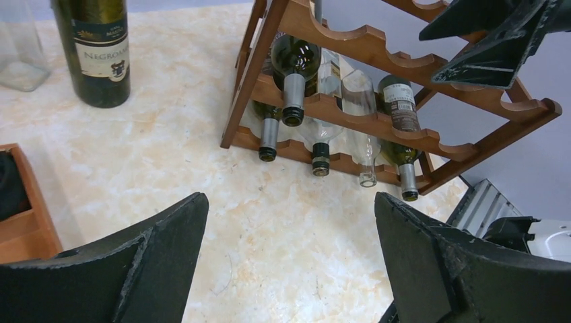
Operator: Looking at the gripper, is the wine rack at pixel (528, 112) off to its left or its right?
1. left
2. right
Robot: 2
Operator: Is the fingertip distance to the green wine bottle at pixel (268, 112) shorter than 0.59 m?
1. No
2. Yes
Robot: 2
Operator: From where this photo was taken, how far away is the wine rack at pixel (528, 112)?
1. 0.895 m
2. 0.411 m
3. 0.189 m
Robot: 2
